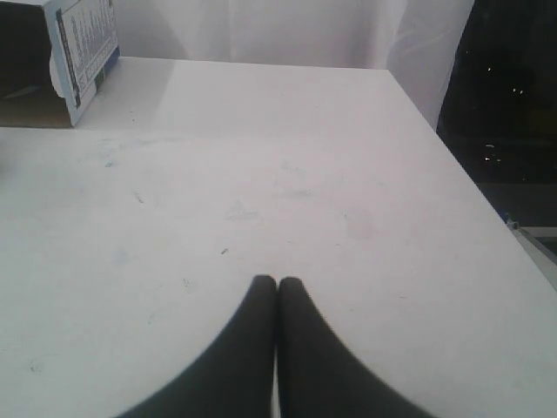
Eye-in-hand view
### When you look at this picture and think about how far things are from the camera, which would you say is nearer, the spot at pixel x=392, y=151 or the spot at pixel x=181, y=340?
It looks like the spot at pixel x=181, y=340 is nearer.

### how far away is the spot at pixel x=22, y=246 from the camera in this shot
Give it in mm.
Depth: 335 mm.

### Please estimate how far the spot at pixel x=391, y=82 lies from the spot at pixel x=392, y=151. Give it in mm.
Looks like 214 mm.

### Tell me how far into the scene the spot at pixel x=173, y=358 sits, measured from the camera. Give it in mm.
265 mm from the camera.

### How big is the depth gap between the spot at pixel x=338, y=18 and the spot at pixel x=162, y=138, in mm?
209 mm, approximately.

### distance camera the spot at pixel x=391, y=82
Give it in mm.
Its depth is about 659 mm.

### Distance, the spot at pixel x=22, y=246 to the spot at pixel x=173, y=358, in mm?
The distance is about 163 mm.

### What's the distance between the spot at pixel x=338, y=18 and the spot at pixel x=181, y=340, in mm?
That's roughly 578 mm.

